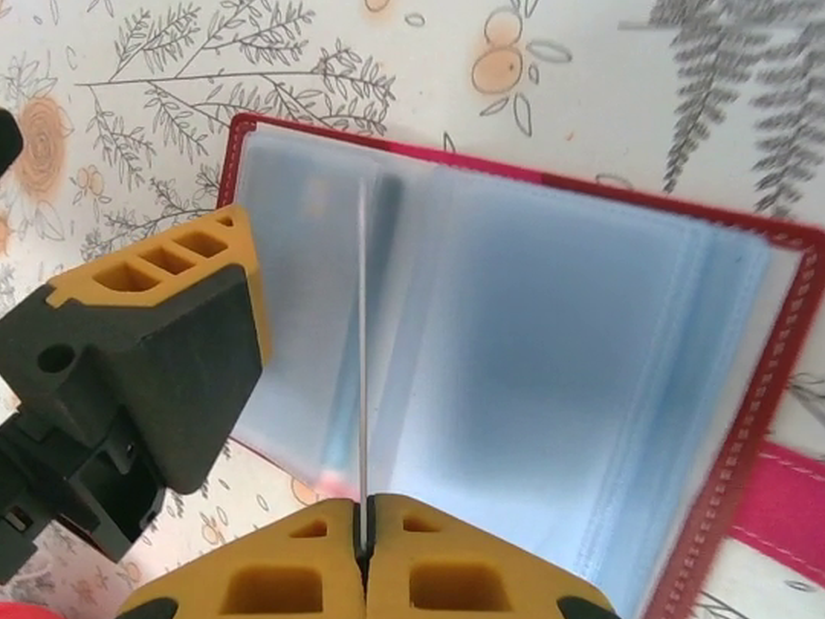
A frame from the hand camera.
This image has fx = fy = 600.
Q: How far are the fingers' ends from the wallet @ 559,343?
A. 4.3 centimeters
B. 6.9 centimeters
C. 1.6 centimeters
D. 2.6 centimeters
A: B.
